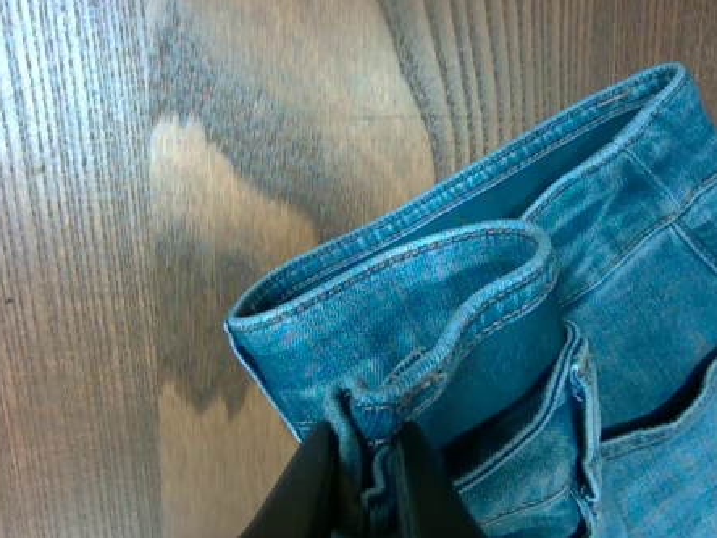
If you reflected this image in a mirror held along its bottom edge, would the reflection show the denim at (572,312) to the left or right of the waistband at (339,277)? Right.
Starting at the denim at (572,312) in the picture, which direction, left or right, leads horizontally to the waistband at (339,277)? Left.
